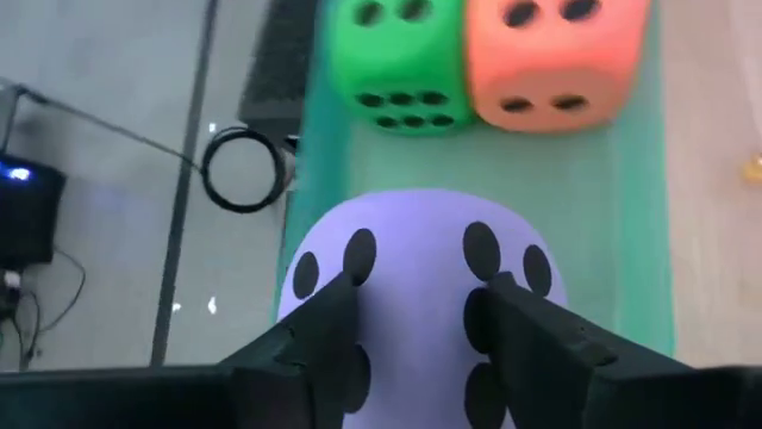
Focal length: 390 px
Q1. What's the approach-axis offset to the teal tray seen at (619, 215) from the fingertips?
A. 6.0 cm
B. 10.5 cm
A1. B. 10.5 cm

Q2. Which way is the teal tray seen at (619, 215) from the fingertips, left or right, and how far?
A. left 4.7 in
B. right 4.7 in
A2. B. right 4.7 in

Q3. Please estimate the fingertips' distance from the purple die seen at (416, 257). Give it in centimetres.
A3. 1.3 cm

